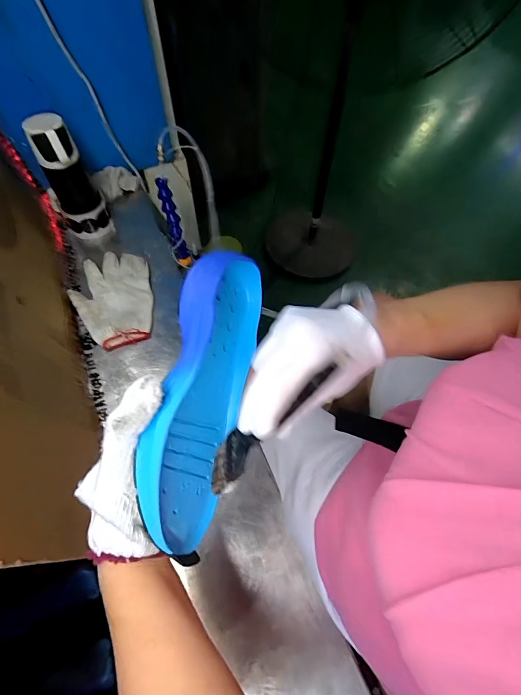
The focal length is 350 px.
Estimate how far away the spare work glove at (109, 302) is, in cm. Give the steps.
Opposite edges: (110, 251), (110, 350)
True size ≈ 17.1 cm
Apparent size = 350 − 251 = 99 px
Depth = focal length × true size / apparent size = 350 × 17.1 / 99 = 60.5 cm
